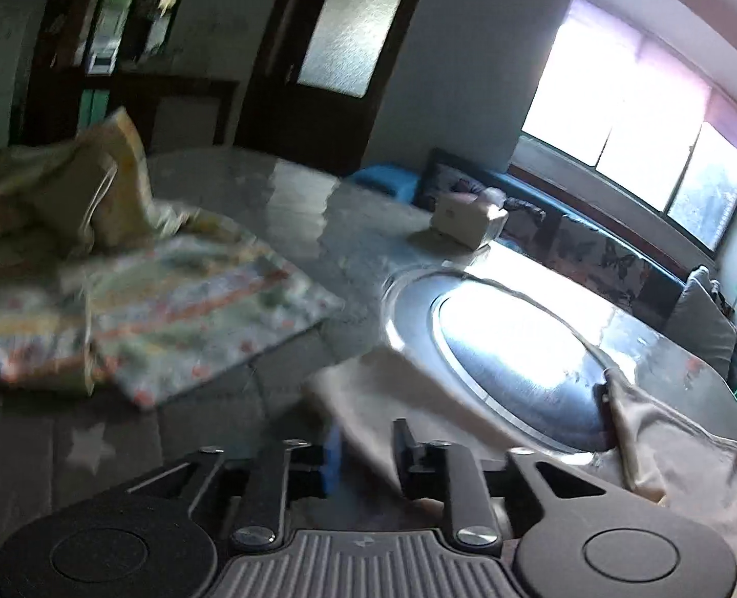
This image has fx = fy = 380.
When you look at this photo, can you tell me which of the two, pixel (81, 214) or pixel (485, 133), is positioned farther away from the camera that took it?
Of pixel (81, 214) and pixel (485, 133), the camera is farther from pixel (485, 133).
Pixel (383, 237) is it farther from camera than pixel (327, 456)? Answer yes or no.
yes
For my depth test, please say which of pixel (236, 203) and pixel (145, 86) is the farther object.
From the camera's viewpoint, the farther of pixel (236, 203) and pixel (145, 86) is pixel (145, 86).
